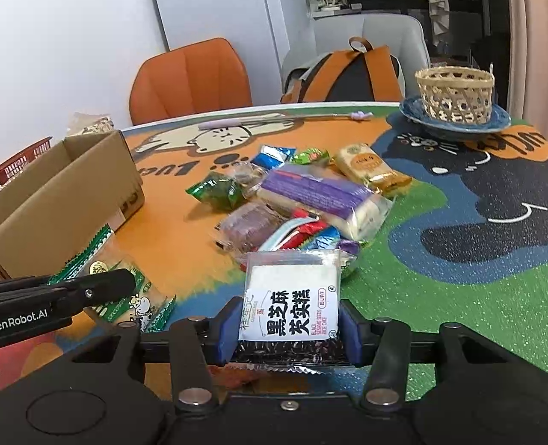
Please determine whether the spot at x=174, y=61 is closer to the camera than the spot at x=275, y=164.
A: No B: Yes
A

Is the spot at x=509, y=269 out past 10 centimeters from the camera?
A: Yes B: No
A

The spot at x=177, y=82 is how far from the camera?
A: 113.2 centimeters B: 79.7 centimeters
A

In terms of distance to the camera, which is greater: the spot at x=174, y=139 or the spot at x=278, y=23?
A: the spot at x=174, y=139 B: the spot at x=278, y=23
B

